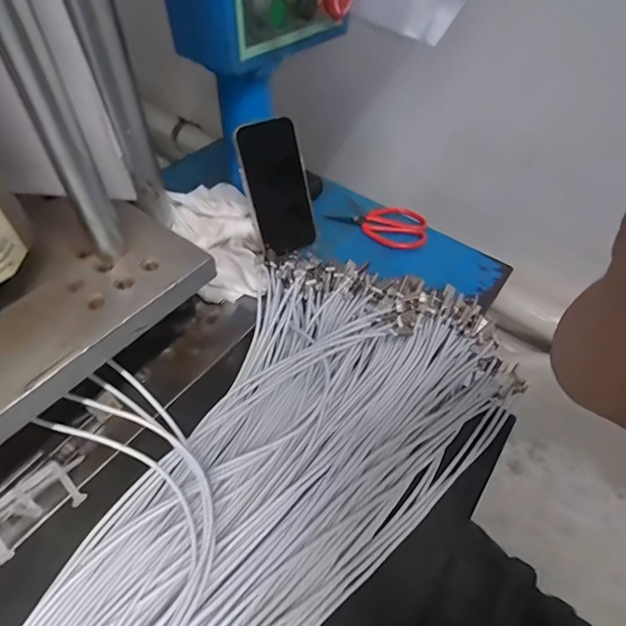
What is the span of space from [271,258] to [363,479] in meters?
0.269

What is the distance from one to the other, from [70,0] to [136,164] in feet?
0.395

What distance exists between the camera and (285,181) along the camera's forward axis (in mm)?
501

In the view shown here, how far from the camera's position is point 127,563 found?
29.2 centimetres

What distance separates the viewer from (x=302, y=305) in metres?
0.450

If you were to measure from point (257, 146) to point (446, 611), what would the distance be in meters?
0.550

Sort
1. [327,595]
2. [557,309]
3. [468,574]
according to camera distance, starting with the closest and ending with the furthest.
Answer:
[327,595], [468,574], [557,309]

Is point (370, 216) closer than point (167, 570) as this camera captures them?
No

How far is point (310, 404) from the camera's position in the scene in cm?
36.4

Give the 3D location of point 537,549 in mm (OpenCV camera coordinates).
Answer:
(435, 459, 820)

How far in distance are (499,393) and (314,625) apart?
0.252 m

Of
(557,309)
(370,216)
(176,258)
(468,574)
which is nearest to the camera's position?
(176,258)

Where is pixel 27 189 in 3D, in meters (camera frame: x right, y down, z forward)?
(-0.250, -0.108, 0.371)

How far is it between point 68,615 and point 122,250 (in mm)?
251

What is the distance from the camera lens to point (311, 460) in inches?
13.25

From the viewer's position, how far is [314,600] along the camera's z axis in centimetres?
28.4

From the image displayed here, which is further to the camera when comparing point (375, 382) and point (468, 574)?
point (468, 574)

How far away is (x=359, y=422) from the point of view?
1.161 ft

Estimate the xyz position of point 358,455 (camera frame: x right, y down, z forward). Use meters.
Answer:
(0.036, 0.114, 0.336)

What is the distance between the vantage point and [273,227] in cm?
56.0

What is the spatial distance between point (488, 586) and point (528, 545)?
47.3cm

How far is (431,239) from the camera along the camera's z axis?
536 millimetres

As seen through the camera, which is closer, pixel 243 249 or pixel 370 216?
pixel 243 249
